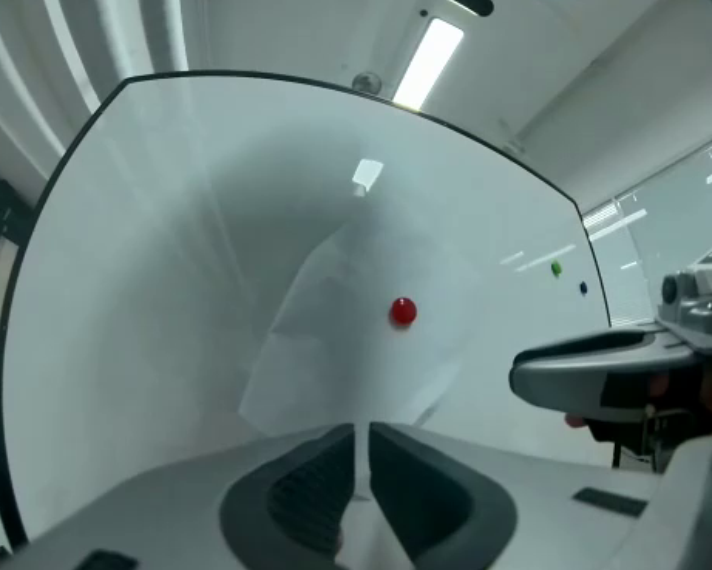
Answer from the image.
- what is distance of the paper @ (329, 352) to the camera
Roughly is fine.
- 212 mm
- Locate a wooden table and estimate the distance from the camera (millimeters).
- not in view
